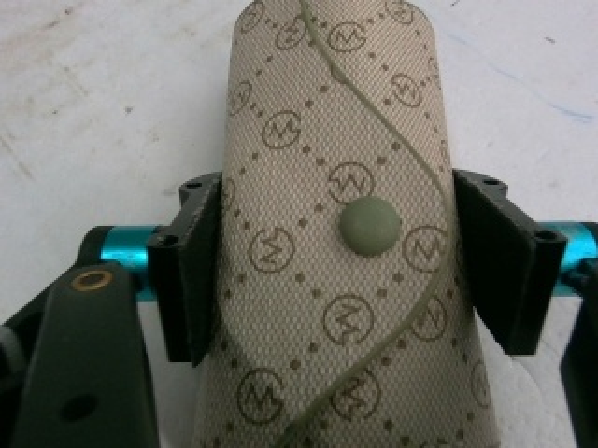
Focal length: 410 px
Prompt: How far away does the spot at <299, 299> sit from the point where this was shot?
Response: I'd say 7.1 centimetres.

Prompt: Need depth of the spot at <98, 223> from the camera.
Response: The depth is 11.0 centimetres.

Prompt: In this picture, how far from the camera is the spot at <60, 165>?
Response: 11.7 centimetres, roughly.

